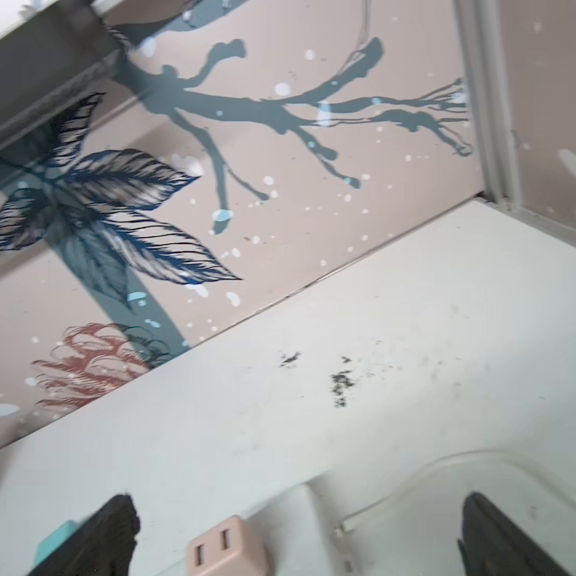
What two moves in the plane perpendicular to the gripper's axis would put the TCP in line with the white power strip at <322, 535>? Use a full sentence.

To line the gripper up with the white power strip at <322, 535>, it should move 18 millimetres right and 150 millimetres down.

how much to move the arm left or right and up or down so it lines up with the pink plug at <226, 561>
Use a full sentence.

The horizontal and vertical correction to target the pink plug at <226, 561> is 41 millimetres left and 133 millimetres down.

